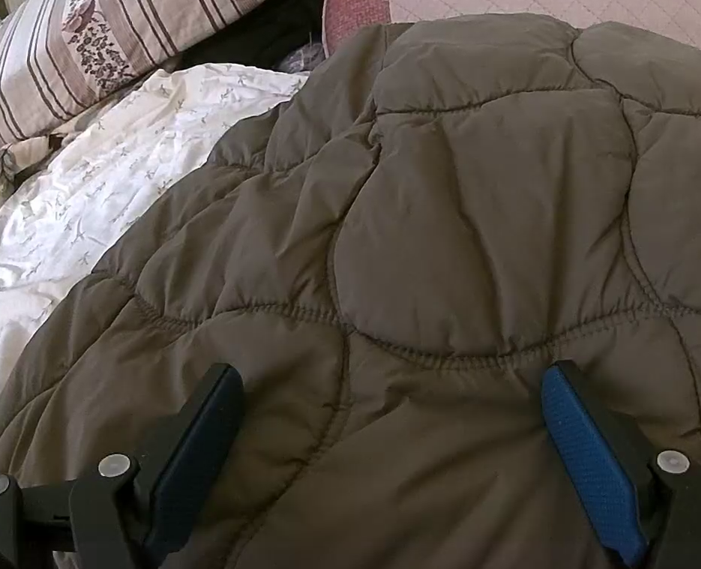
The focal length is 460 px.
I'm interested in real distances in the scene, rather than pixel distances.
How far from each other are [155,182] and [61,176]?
0.684ft

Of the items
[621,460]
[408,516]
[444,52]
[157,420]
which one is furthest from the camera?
[444,52]

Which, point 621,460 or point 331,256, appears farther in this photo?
point 331,256

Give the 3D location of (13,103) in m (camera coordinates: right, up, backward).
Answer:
(-0.527, 0.258, -0.527)

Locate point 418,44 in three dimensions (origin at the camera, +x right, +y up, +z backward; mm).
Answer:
(31, 112, -194)

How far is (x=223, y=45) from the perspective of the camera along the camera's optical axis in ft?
1.918

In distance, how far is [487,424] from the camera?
107 mm

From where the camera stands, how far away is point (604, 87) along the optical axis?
0.508 ft

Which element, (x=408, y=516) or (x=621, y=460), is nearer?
(x=621, y=460)

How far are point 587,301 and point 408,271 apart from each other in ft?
0.171

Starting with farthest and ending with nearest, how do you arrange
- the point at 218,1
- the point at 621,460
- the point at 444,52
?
the point at 218,1 > the point at 444,52 > the point at 621,460

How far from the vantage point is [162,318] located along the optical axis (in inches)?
6.03

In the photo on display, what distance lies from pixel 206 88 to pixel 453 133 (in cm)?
52.2

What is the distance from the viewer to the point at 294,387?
0.121 metres

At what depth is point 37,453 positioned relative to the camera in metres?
0.109

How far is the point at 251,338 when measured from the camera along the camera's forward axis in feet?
0.433

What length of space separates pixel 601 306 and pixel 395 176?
3.12 inches

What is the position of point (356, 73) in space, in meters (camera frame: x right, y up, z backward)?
(0.002, 0.105, -0.215)

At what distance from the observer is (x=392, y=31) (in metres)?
0.216

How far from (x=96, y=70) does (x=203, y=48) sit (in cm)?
16.5

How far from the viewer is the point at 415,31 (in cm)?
20.5

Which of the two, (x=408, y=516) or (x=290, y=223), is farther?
(x=290, y=223)

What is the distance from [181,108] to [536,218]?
0.576 meters
